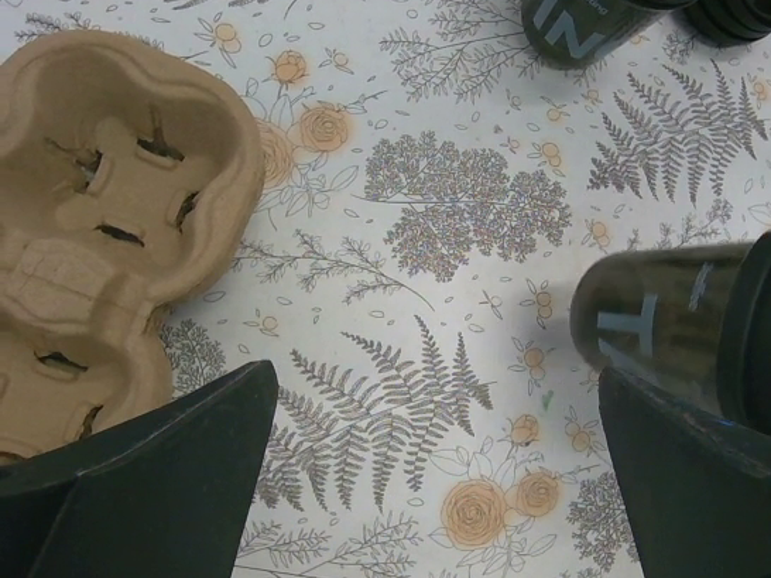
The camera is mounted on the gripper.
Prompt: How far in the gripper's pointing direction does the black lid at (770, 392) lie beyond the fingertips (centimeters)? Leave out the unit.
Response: 2.9

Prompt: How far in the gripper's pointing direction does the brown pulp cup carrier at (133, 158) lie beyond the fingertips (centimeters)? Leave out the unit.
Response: 14.4

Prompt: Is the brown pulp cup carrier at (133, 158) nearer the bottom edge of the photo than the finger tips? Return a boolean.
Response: false

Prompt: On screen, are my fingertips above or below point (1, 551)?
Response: above

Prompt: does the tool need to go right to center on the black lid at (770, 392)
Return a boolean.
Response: true

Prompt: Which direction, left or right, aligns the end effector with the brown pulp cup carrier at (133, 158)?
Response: left

